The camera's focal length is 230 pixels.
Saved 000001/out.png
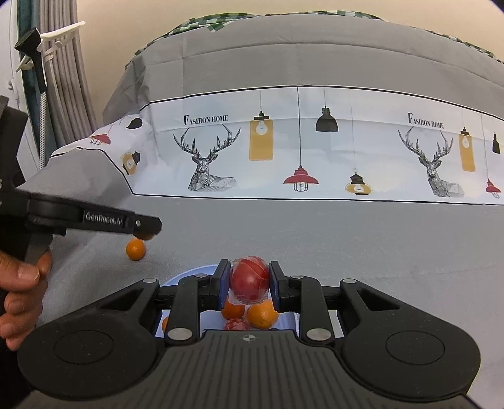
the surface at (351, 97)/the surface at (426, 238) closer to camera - the surface at (426, 238)
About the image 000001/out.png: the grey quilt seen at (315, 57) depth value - 496 mm
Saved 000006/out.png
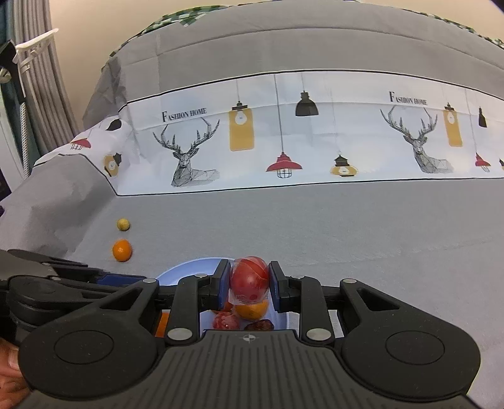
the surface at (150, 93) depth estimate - 564 mm
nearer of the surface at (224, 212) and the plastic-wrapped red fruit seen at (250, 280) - the plastic-wrapped red fruit seen at (250, 280)
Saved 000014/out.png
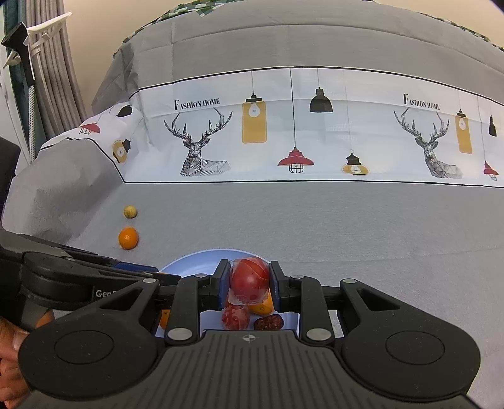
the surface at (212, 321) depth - 258 mm
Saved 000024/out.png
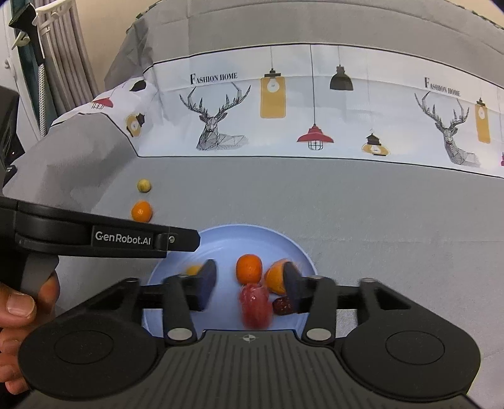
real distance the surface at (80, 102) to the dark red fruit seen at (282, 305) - 1073 mm
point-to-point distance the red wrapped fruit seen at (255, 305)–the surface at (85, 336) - 198 mm
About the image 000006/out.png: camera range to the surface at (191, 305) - 74 mm
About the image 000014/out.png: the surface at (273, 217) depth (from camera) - 403 mm
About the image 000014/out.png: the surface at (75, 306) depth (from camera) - 87 mm
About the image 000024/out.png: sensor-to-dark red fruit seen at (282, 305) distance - 230 mm
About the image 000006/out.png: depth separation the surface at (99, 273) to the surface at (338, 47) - 289 mm
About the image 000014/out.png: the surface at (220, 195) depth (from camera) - 471 mm
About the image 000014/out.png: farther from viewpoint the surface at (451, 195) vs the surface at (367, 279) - the surface at (451, 195)
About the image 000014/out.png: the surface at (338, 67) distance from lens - 478 mm
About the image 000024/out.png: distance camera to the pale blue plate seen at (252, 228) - 309 mm
